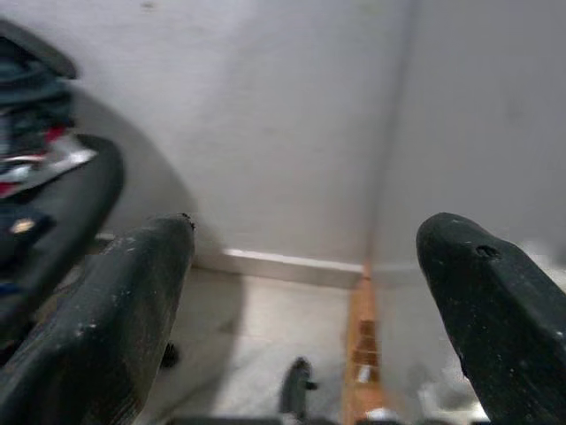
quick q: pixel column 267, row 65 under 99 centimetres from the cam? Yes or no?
Yes
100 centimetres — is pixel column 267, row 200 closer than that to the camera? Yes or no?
Yes
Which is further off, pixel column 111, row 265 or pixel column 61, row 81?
pixel column 61, row 81
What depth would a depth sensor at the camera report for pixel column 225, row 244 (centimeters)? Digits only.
89.4
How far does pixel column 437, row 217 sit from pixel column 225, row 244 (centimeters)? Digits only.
82.3
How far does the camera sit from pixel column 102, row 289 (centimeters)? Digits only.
6.1
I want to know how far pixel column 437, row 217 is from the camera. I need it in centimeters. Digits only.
9.7
